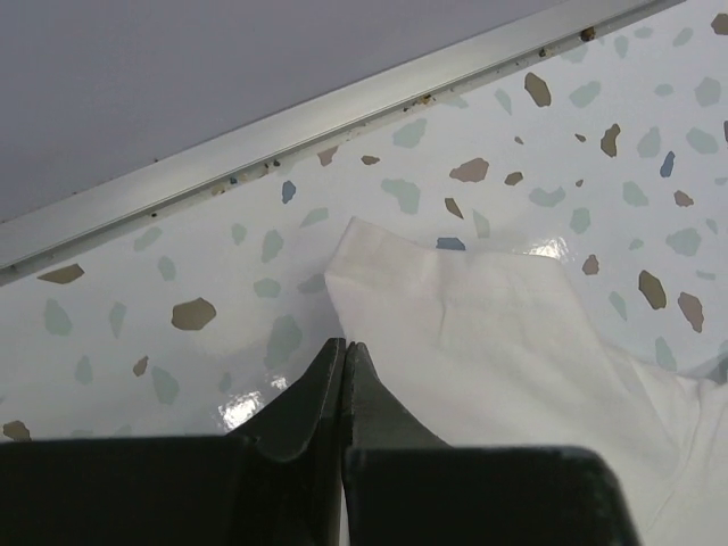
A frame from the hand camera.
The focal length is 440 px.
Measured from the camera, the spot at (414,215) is 9 inches away.
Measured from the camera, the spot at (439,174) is 9 inches away.
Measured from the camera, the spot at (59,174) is 8 inches away.
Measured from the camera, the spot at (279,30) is 8 inches away.
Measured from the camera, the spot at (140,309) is 8 inches away.
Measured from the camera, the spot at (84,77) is 7 inches away.
